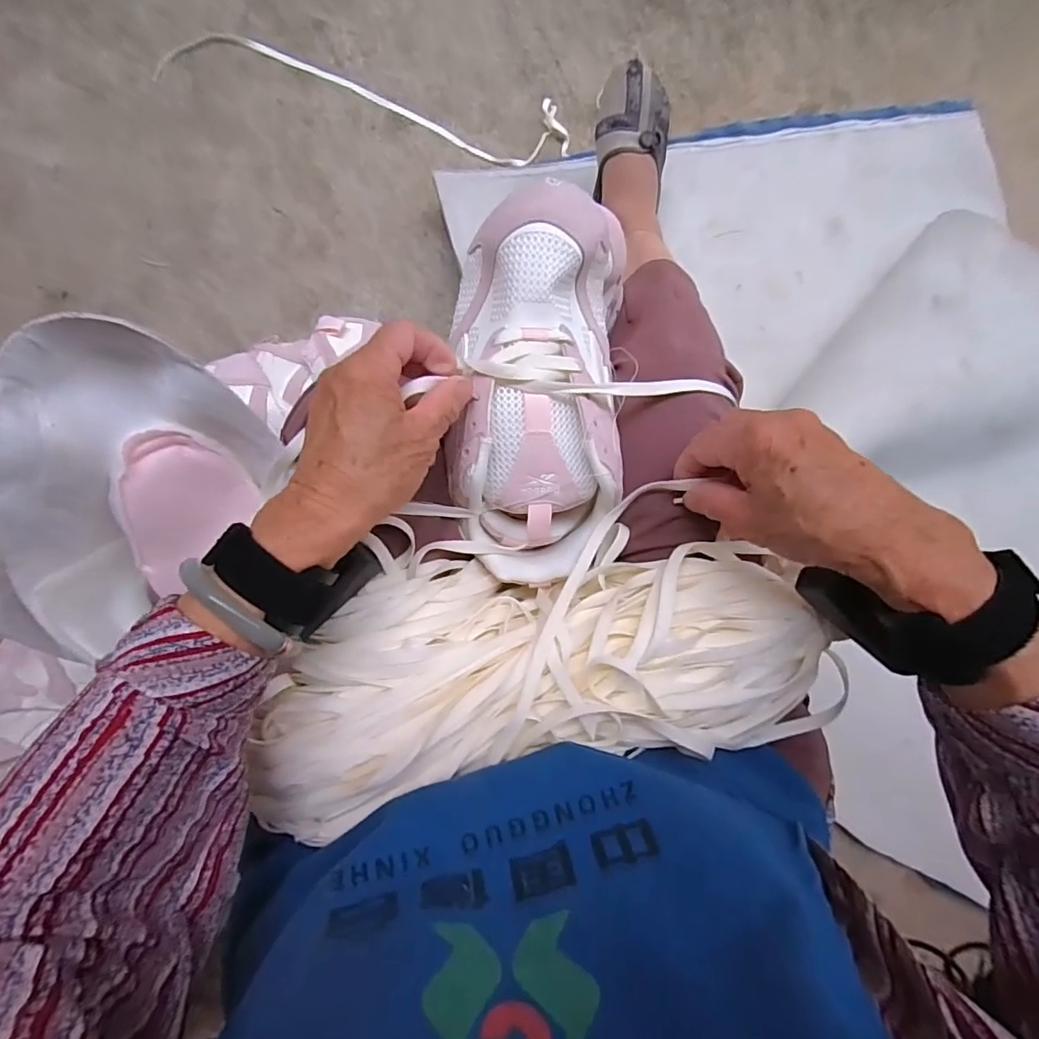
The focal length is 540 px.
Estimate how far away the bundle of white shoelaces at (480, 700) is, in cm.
32.8
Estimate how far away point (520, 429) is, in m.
0.317
